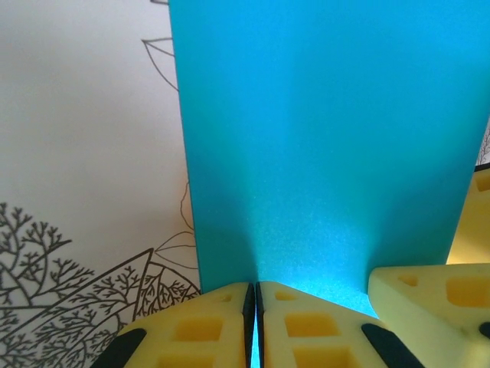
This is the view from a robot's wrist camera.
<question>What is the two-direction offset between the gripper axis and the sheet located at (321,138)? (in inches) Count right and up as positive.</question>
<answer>0.7, 1.9</answer>
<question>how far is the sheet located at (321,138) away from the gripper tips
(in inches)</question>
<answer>2.0</answer>
